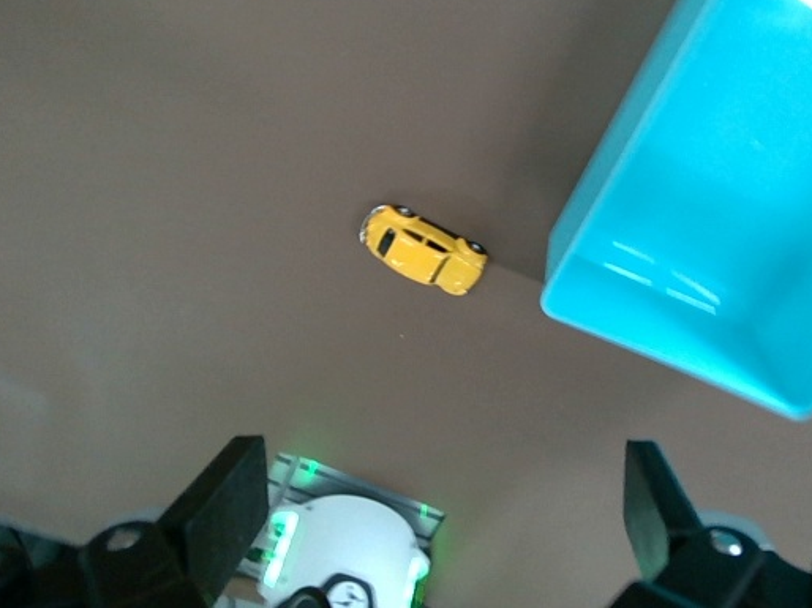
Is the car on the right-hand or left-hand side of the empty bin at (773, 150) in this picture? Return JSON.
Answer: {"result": "left"}
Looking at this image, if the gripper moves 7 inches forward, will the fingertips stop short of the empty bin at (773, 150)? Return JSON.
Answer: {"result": true}
